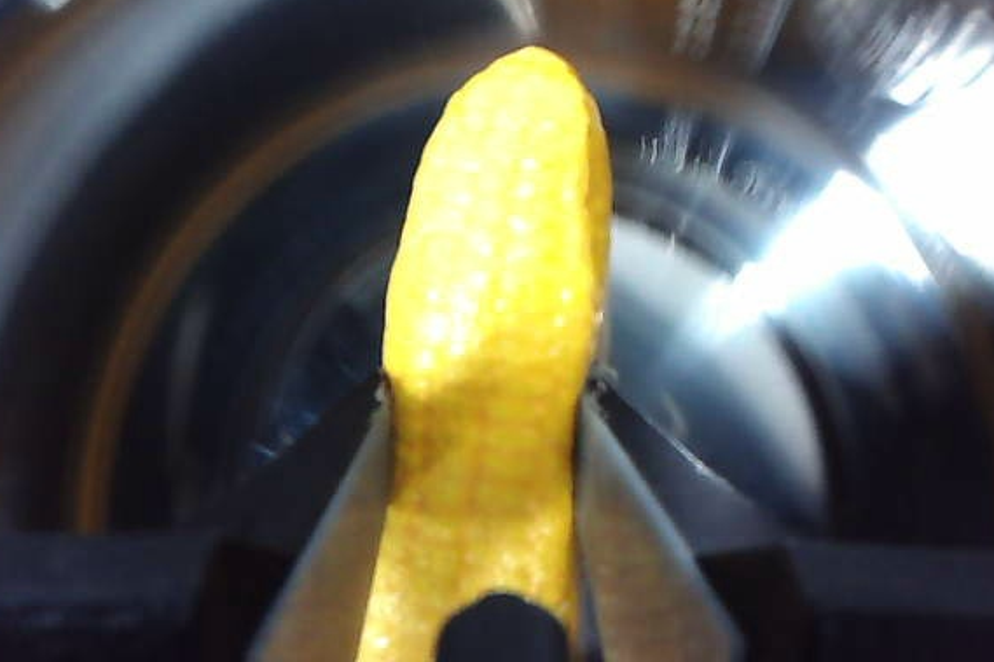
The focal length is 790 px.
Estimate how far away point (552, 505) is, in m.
0.12
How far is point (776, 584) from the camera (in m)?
0.07
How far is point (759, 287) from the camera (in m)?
0.18
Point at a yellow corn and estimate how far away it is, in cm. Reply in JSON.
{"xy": [500, 268], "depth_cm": 11.3}
